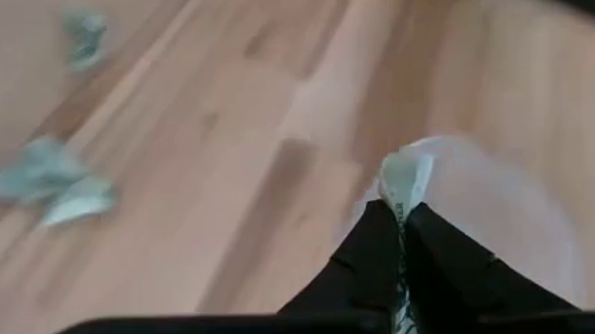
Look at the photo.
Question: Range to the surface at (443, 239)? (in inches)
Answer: Close to 3.2 in.

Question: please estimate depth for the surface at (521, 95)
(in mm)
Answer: Somewhere near 277 mm.

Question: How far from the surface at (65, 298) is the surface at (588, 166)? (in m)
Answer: Around 0.281 m, point to point.

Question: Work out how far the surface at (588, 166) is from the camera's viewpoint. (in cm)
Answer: Around 25.6 cm.

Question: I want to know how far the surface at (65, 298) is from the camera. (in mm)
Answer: Its depth is about 189 mm.

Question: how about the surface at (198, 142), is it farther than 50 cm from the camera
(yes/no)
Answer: No.

